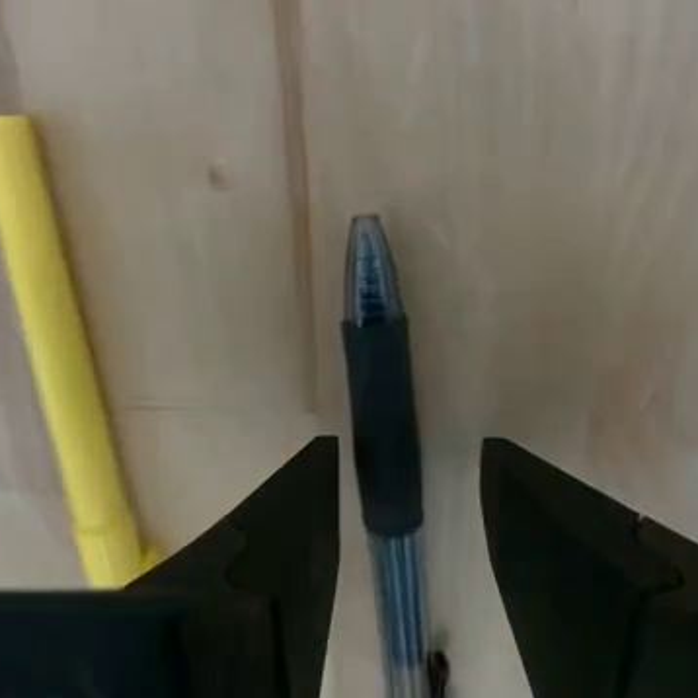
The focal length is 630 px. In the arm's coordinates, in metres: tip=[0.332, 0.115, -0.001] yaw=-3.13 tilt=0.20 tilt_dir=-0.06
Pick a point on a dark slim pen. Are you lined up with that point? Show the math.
Dark slim pen: at (375, 322)
Going straight down, the gripper lands at: (407, 461)
Offset right in the picture ≈ -0.006 m
Offset up in the picture ≈ 0.025 m
Picture right, in the arm's axes = (cos(yaw), sin(yaw)) = (cos(-3.13), sin(-3.13)) = (-1.000, -0.012)
Picture up, in the arm's axes = (-sin(yaw), cos(yaw)) = (0.012, -1.000)
Move = offset right × picture right + offset up × picture up = -0.006 × (-1.000, -0.012) + 0.025 × (0.012, -1.000) = (0.006, -0.025) m
New position = tip + move = (0.332, 0.115) + (0.006, -0.025) = (0.338, 0.090) m
Length of the move = √(0.006² + (-0.025)²) = 0.026 m
Lined up (within 0.02 m)? 0.026 ≥ 0.02, so no
